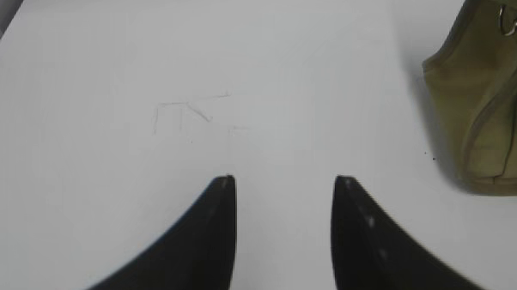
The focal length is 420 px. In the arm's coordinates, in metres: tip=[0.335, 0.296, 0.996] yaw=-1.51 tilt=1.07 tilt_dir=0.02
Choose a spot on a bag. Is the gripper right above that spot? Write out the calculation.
Bag: at (499, 117)
Where the gripper would land: below the picture
Offset right in the picture: about 0.126 m
Offset up in the picture: about 0.095 m
Picture right, in the arm's axes = (cos(yaw), sin(yaw)) = (cos(-1.51), sin(-1.51)) = (0.061, -0.998)
Picture up, in the arm's axes = (-sin(yaw), cos(yaw)) = (0.998, 0.061)
Move = offset right * picture right + offset up * picture up = 0.126 * (0.061, -0.998) + 0.095 * (0.998, 0.061) = (0.102, -0.120) m
Target = tip + move = (0.335, 0.296) + (0.102, -0.120) = (0.437, 0.176) m
Length of the move = sqrt(0.102^2 + (-0.120)^2) = 0.157 m
Lined up (within 0.02 m)? 0.157 >= 0.02, so no
